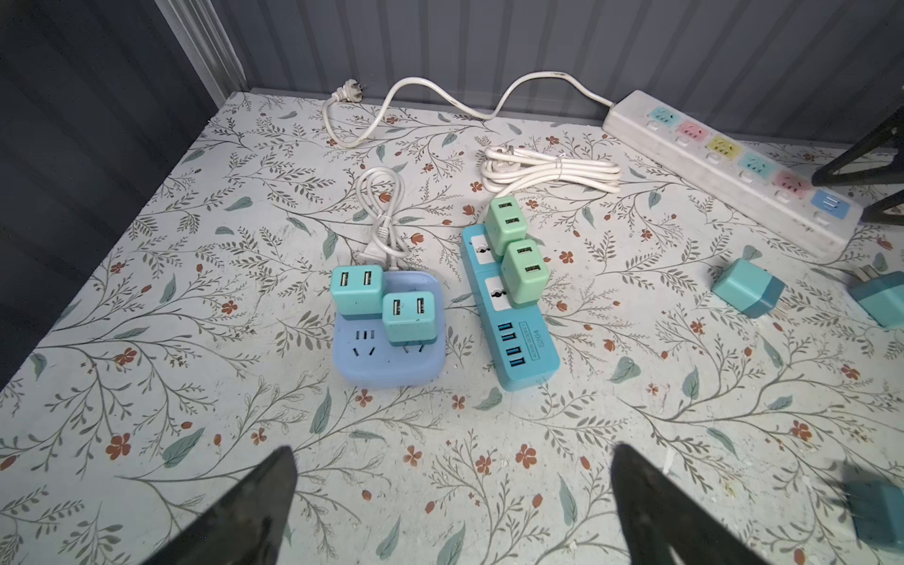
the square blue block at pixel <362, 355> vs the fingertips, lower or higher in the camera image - Higher.
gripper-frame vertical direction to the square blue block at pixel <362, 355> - Down.
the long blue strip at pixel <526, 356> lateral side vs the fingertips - Right.
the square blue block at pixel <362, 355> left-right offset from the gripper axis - Left 74mm.
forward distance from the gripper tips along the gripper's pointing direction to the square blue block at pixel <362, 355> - 154mm.
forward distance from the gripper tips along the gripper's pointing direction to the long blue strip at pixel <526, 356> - 154mm.
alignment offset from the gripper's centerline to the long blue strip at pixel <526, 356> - Right 65mm, down 87mm.
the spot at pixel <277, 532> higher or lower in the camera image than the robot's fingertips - Lower.
